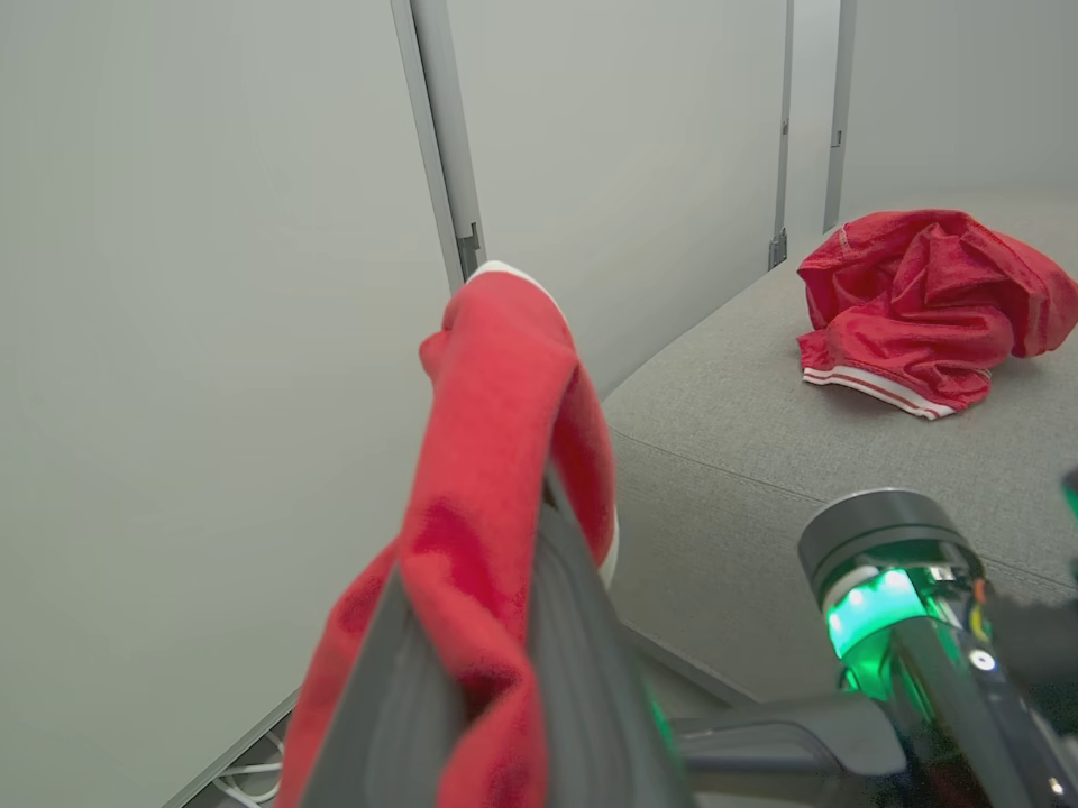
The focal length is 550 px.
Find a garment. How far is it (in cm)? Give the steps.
Position in the image: (939, 299)
Edge pixels: (906, 410), (966, 214)
Apparent size = √((966 - 906)² + (410 - 214)²) = 205 px
Real size ≈ 15.7 cm
Depth = focal length · real size / apparent size = 550 · 15.7 / 205 = 42.1 cm
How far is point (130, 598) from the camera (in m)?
0.482
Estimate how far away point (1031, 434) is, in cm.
37.6
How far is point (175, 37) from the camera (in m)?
0.425
